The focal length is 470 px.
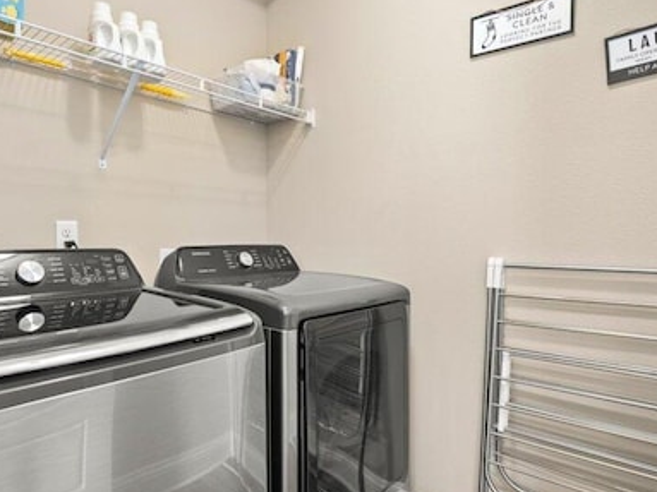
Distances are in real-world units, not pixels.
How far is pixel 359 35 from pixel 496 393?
149 cm

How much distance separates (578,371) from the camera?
158cm

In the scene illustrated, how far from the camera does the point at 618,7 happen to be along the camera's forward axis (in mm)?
1499

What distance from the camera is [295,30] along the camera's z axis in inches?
87.8

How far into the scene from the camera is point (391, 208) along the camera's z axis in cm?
195

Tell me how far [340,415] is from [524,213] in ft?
2.93

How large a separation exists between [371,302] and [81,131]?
1.17 m

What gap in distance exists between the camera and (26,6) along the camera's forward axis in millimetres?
1404

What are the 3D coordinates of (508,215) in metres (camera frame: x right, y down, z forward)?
(0.59, -0.11, 1.69)

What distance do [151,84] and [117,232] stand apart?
1.87 feet

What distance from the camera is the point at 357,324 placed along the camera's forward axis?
4.97 ft

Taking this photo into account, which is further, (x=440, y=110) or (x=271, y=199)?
(x=271, y=199)

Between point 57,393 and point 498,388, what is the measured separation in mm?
1379

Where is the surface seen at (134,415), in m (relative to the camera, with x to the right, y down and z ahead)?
(-0.37, 0.32, 0.86)

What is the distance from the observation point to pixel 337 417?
1.44 m

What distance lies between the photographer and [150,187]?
1.78 meters

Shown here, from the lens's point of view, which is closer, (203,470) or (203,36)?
(203,470)

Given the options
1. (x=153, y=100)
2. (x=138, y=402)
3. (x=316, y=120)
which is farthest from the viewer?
(x=316, y=120)

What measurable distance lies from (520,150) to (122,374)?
4.65 feet

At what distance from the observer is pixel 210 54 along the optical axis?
2028 millimetres

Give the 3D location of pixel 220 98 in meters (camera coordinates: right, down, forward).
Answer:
(-0.46, -0.61, 1.90)

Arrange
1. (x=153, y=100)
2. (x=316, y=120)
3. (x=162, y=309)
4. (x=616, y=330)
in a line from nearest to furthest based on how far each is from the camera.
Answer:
1. (x=162, y=309)
2. (x=616, y=330)
3. (x=153, y=100)
4. (x=316, y=120)

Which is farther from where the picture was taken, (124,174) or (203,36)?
(203,36)
